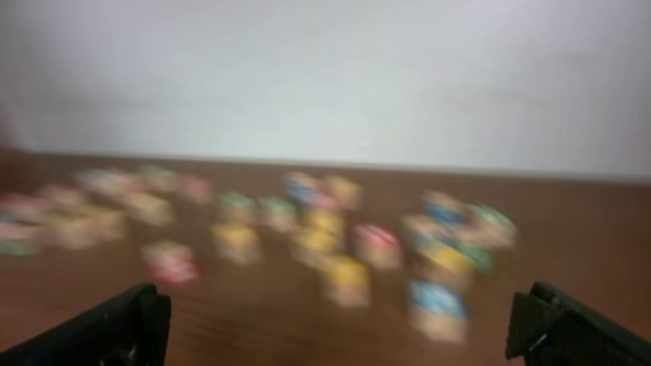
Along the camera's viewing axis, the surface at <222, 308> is 34 centimetres out.
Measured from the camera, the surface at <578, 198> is 48 centimetres away.
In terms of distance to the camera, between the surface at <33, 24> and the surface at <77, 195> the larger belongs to the surface at <33, 24>.
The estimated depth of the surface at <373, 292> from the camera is 34 centimetres.
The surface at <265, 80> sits 62 centimetres from the camera.
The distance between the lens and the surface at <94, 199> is 58 centimetres.
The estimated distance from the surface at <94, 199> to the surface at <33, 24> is 45 centimetres.
